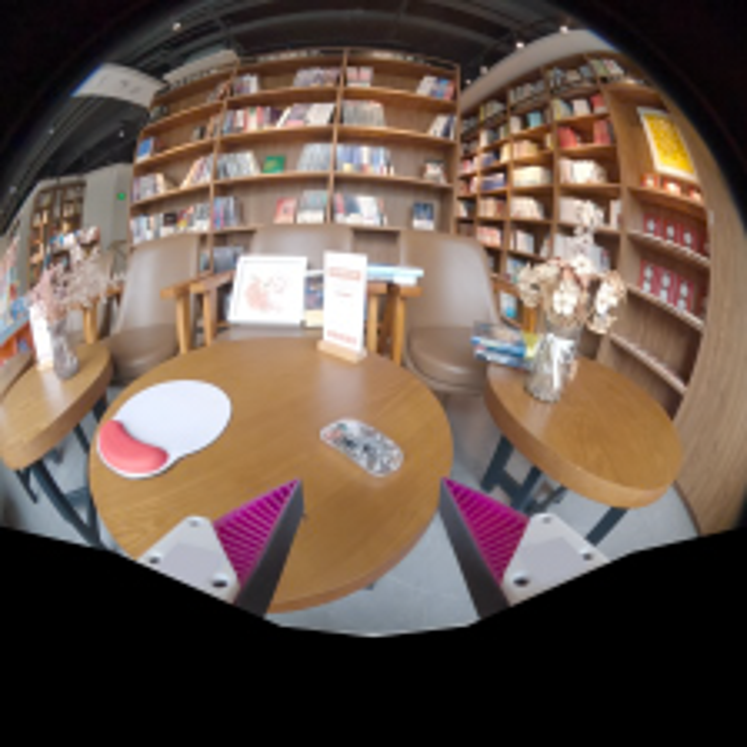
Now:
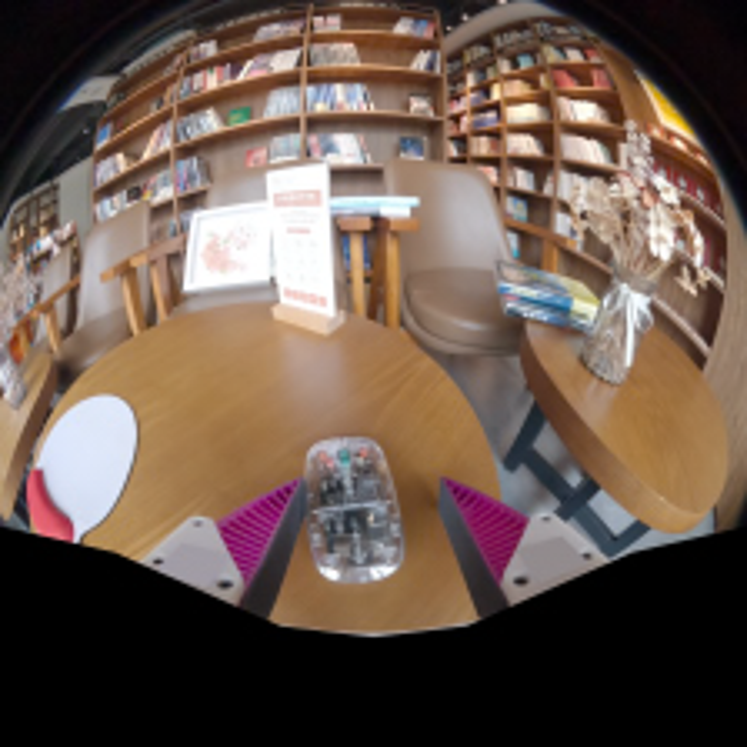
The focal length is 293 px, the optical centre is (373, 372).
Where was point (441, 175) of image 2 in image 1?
[445, 246]
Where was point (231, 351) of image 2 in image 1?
[292, 365]
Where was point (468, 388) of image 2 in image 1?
[457, 429]
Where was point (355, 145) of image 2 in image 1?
[374, 207]
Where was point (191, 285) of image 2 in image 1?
[234, 317]
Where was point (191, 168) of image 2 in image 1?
[228, 207]
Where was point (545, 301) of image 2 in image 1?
[505, 350]
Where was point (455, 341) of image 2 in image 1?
[442, 381]
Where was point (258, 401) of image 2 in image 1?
[316, 392]
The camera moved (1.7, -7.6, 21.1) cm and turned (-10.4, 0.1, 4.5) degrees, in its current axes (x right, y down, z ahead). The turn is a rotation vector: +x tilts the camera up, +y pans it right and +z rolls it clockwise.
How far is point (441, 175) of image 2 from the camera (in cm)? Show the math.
Same point in image 1: (445, 246)
Lens distortion: too large to triangulate
Estimated depth ≈ 86.5 cm
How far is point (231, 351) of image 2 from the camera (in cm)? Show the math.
Same point in image 1: (292, 365)
Lens distortion: too large to triangulate
Estimated depth ≈ 35.1 cm
